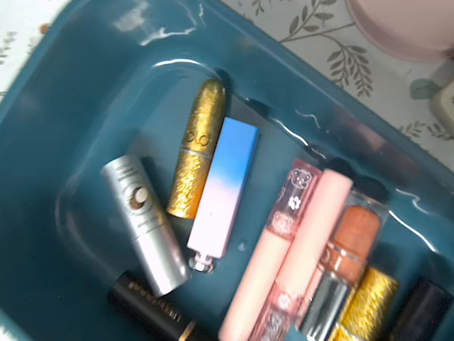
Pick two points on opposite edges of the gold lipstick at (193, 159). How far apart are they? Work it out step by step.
Physical size ≈ 7.5 cm
Edges: (177, 216), (217, 79)
Size in pixels = √((217 - 177)² + (216 - 79)²) = 143 px
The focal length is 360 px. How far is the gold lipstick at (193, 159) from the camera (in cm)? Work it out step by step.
Depth = focal length × physical size / size in pixels = 360 × 7.5 / 143 = 18.9 cm
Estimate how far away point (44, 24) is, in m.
0.230
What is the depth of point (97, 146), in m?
0.220
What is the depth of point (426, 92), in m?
0.201
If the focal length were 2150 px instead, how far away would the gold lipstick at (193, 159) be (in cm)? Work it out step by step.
Depth = focal length × physical size / size in pixels = 2150 × 7.5 / 143 = 112.8 cm
